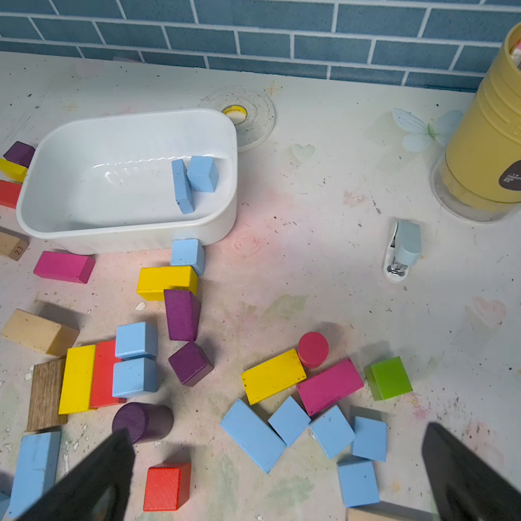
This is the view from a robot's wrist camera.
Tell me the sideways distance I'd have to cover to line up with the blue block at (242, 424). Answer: 1.1 in left, roughly.
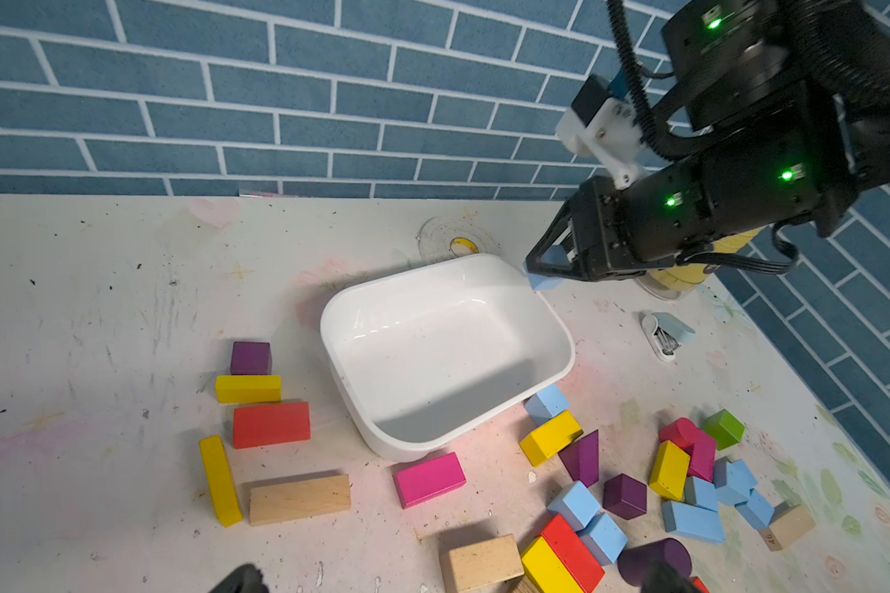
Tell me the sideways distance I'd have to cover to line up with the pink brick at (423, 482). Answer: 0.9 in left, roughly.
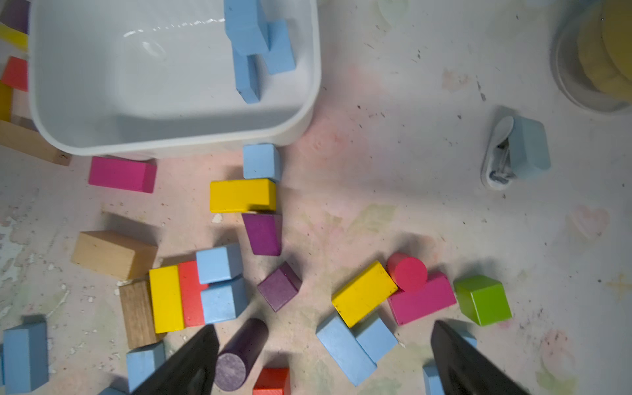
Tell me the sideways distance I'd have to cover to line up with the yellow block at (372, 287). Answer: 2.0 in right, roughly.
